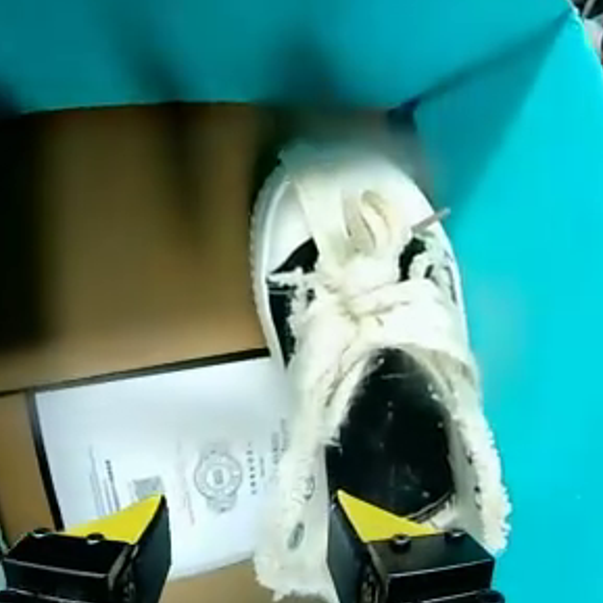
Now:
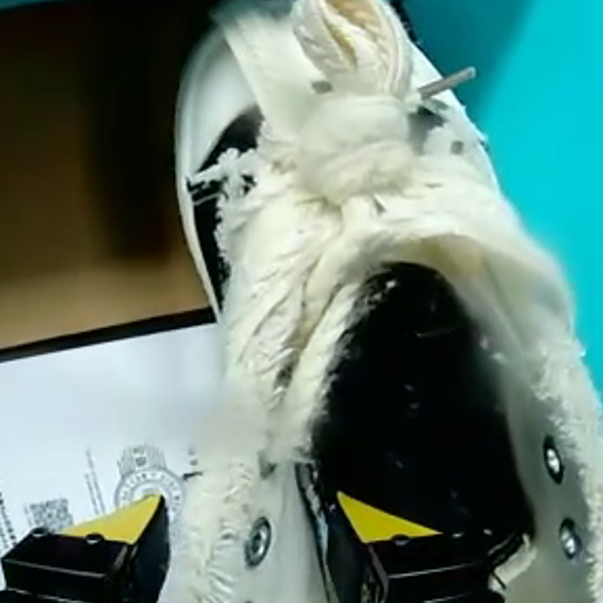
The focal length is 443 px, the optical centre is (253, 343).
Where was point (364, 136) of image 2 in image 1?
[374, 285]
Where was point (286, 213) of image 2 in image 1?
[331, 319]
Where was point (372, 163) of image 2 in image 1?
[378, 300]
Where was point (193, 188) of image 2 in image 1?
[270, 283]
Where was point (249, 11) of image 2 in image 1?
[309, 165]
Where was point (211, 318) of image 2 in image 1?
[269, 356]
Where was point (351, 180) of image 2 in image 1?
[366, 309]
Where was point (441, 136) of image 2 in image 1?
[420, 263]
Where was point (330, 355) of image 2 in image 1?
[350, 396]
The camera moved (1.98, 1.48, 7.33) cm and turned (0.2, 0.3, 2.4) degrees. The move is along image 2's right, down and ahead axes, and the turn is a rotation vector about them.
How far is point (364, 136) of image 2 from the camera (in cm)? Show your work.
In image 1: (374, 285)
Lens distortion: too large to triangulate
Depth by eye ≈ 7.0 cm
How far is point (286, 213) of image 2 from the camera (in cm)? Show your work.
In image 1: (331, 319)
Lens distortion: small
With the camera's turn undone = (331, 319) rotated by (-0.2, -0.3, -2.4) degrees = (328, 317)
Disparity in y = 317 - 213 = 104 px
Pixels from centre = 317 - 343 = -26 px
Depth = (focal length × move down - pixels from centre × move ahead) / disparity = (443 × 1.48 - (-26) × 7.33) / 104 = (655.64 - (-190.58)) / 104 = 846.22 / 104 = 8.1 cm
